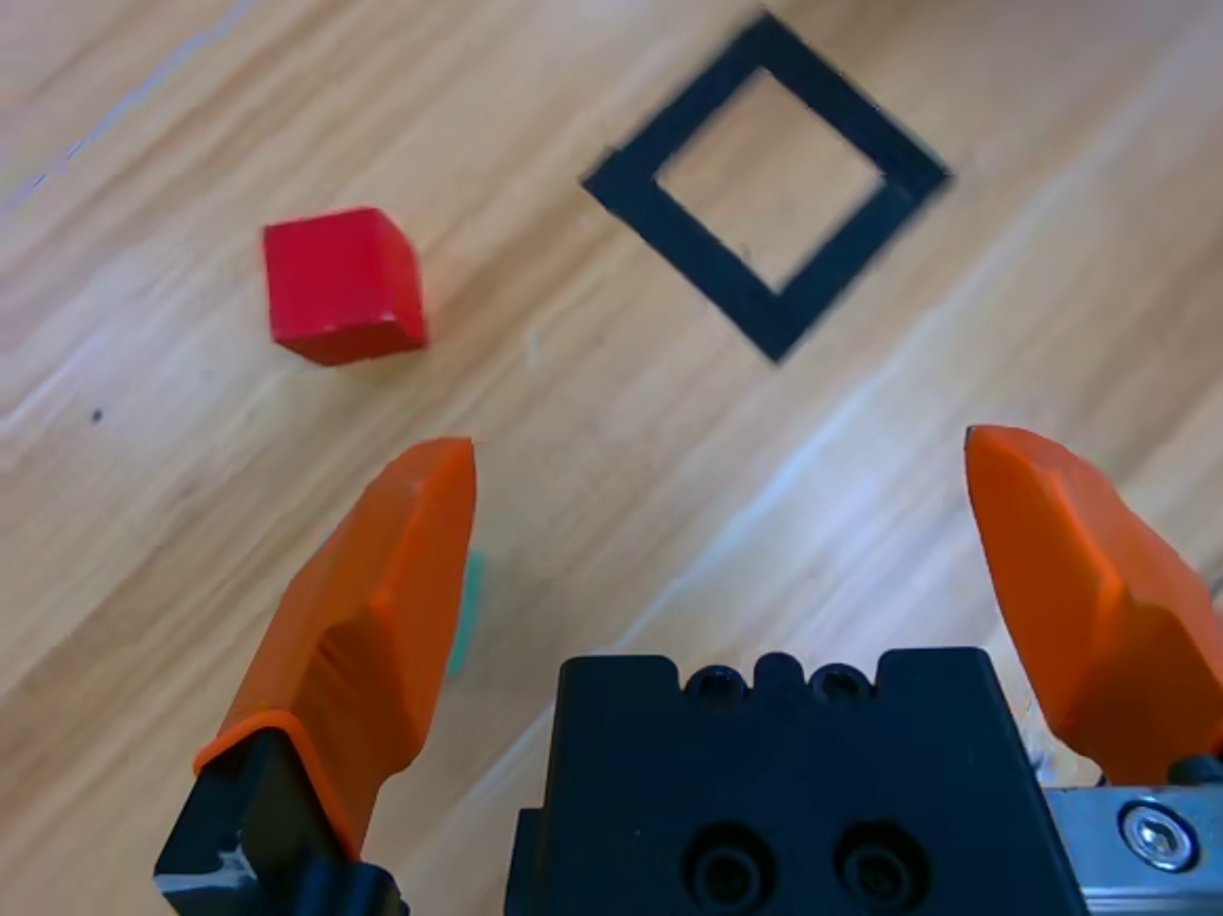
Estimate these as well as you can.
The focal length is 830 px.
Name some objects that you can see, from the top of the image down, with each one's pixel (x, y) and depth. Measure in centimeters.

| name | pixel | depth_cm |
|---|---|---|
| black square tape outline | [624, 184] | 31.4 |
| red cube | [346, 287] | 26.8 |
| teal object | [474, 565] | 29.3 |

